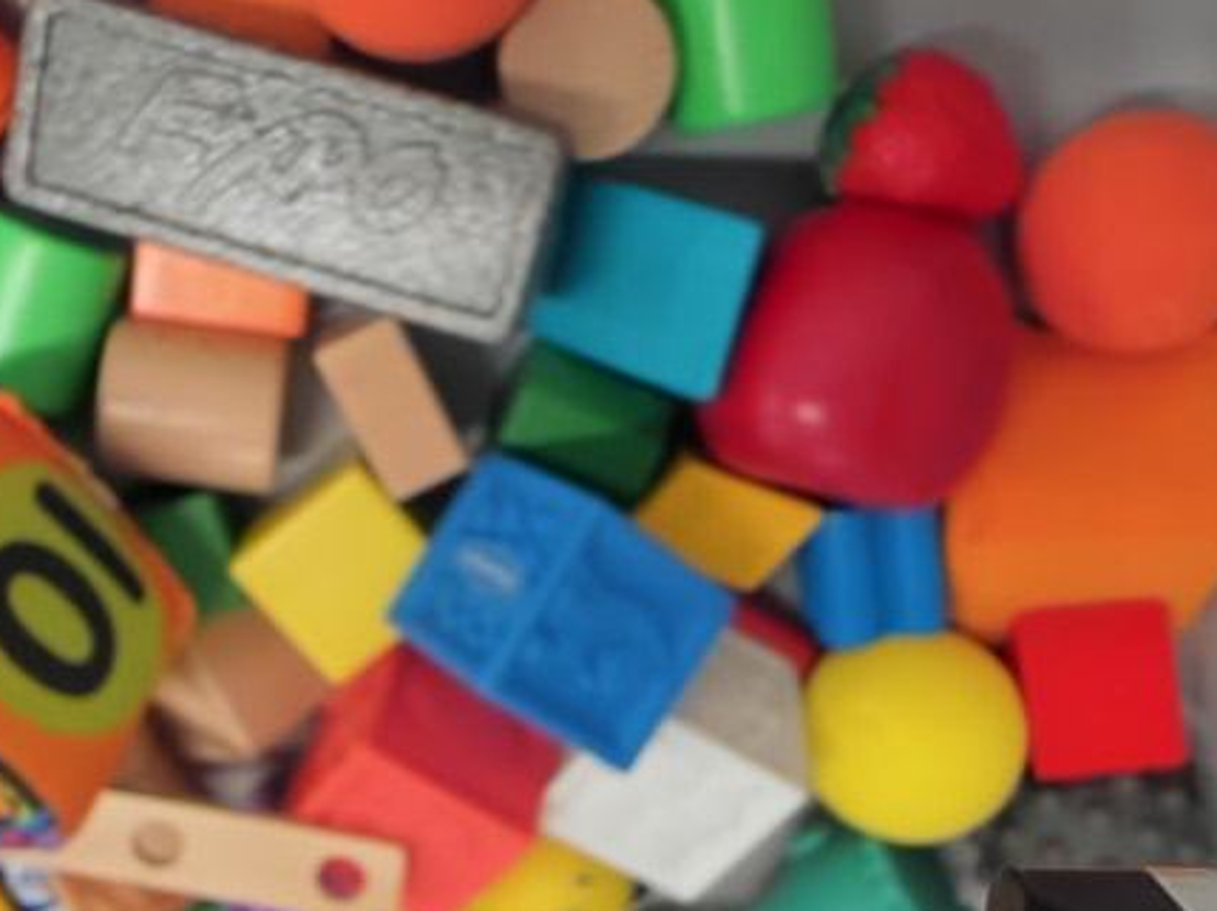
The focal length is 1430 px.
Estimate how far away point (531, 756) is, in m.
0.396
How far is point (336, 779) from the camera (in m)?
0.377
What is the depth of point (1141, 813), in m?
0.405
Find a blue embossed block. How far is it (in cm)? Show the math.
Position in the image: (543, 597)
Edge pixels: (438, 531), (684, 689)
Size in the image = sqrt((684 - 438)^2 + (689 - 531)^2) = 292 px
Real size ≈ 7.5 cm
Distance = focal length * real size / size in the image = 1430 * 7.5 / 292 = 36.7 cm
